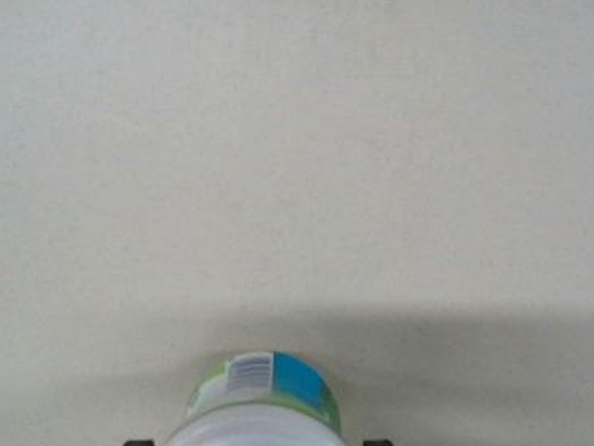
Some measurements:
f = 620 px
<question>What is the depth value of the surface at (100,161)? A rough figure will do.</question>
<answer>That's 21 cm.</answer>
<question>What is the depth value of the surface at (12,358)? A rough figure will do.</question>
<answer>That's 21 cm.</answer>
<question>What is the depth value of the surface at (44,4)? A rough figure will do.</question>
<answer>That's 21 cm.</answer>
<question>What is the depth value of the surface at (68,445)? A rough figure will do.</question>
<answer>That's 21 cm.</answer>
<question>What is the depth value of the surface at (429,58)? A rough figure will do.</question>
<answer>That's 21 cm.</answer>
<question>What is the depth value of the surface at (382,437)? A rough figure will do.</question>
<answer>That's 21 cm.</answer>
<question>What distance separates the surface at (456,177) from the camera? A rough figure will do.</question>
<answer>Maybe 21 cm.</answer>
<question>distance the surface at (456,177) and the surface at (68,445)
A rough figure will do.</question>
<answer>Looks like 16 cm.</answer>
